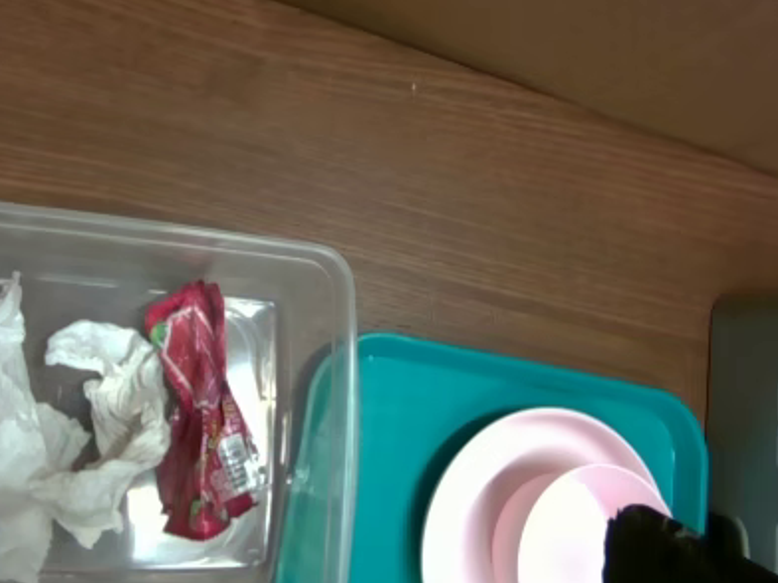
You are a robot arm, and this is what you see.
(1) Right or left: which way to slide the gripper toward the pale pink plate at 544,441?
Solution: Right.
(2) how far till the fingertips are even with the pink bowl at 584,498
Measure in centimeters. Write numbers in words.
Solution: Twenty-five centimetres.
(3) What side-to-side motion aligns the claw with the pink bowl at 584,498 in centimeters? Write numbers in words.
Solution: Right: eighteen centimetres.
